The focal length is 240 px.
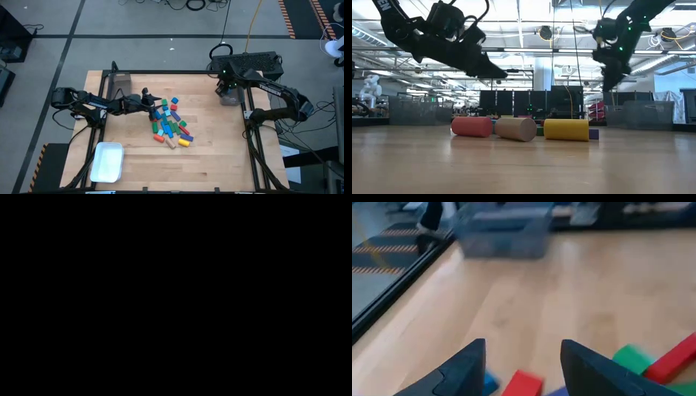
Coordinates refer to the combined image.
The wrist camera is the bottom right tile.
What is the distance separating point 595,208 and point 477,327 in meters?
0.41

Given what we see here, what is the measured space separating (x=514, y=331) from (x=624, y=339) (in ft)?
0.43

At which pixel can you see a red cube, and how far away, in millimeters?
(521, 390), 218 millimeters

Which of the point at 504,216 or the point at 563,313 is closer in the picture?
the point at 563,313

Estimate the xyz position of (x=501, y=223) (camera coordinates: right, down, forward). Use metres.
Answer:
(-0.048, -0.153, 0.495)

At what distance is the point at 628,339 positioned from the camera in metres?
0.29

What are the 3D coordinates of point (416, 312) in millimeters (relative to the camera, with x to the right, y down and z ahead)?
(-170, 21, 364)

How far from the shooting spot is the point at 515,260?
0.48m

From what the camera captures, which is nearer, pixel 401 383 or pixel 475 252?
pixel 401 383

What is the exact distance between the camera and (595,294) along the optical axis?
365 millimetres

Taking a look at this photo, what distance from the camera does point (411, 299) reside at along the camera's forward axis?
39.8 centimetres

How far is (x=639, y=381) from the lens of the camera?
69 millimetres

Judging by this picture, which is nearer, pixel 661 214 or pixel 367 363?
pixel 367 363

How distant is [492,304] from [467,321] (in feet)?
0.16

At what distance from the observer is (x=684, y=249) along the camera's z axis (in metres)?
0.45

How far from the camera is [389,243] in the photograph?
10.111 feet

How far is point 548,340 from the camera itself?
297 millimetres

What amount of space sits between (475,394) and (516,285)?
0.33 metres
